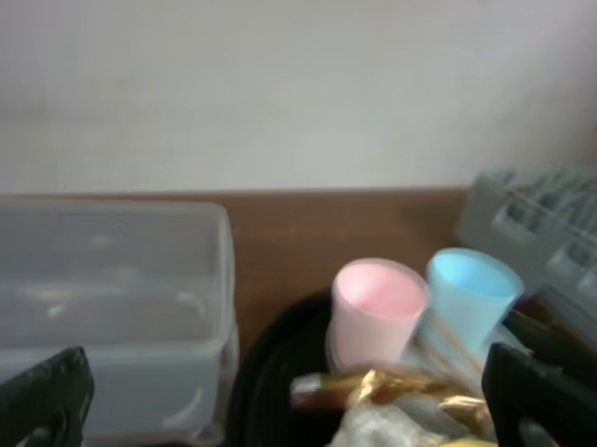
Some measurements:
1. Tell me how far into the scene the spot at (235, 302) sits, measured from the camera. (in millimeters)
441 mm
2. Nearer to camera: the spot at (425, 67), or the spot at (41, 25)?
The spot at (41, 25)
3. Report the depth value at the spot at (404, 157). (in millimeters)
729 mm
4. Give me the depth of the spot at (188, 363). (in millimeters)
252 mm
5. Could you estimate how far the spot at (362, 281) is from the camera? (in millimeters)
372 mm
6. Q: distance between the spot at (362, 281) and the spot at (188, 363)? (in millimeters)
179 mm
